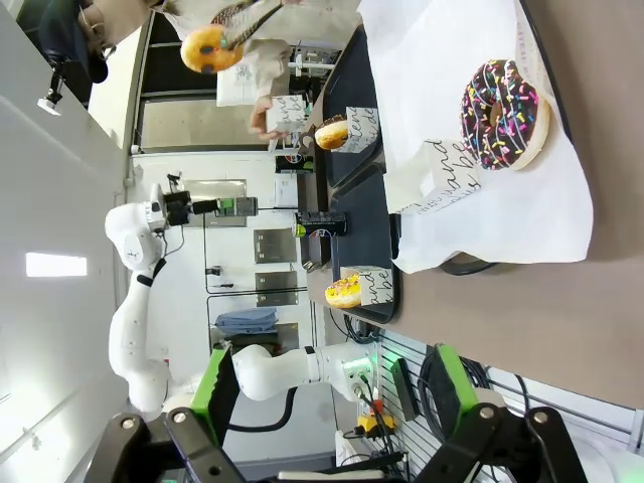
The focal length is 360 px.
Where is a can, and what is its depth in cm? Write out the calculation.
Location: (312, 223)
Edges: (294, 224), (346, 224)
Size in the image = 346 - 294 = 52 px
Physical size ≈ 11.0 cm
Distance = focal length * physical size / size in the image = 360 * 11.0 / 52 = 76.2 cm
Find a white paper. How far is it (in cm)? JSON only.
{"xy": [360, 118], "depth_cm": 57.4}
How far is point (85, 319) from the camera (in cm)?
256.5
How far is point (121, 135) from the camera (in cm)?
323.0
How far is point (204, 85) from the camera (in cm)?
371.7
